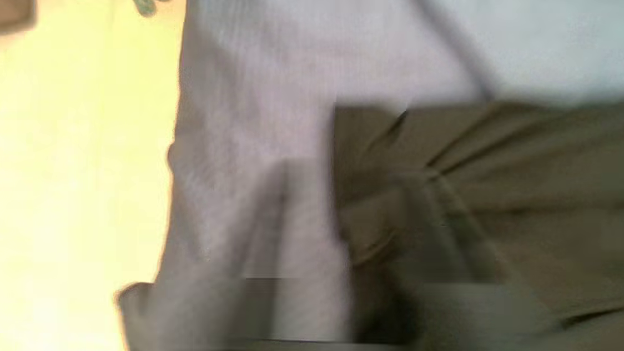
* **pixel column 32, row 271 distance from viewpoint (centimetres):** 77.2
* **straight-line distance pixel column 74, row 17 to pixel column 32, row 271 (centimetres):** 60.6
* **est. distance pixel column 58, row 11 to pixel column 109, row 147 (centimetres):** 36.8
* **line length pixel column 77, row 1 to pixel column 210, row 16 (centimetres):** 85.5
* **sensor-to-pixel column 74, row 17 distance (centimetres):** 90.1
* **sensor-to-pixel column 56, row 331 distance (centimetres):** 75.7
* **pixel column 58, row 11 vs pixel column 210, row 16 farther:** pixel column 58, row 11
